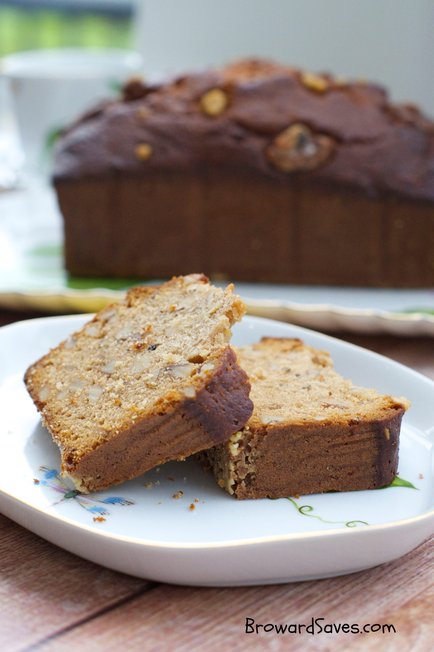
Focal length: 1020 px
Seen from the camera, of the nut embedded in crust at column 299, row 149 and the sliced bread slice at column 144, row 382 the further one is the nut embedded in crust.
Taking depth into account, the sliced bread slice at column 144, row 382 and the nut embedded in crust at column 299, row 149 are 11.1 inches apart.
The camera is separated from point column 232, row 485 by 12.6 inches.
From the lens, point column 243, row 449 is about 12.6 inches away.
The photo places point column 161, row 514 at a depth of 12.1 inches.
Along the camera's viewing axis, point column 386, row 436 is 13.0 inches out.
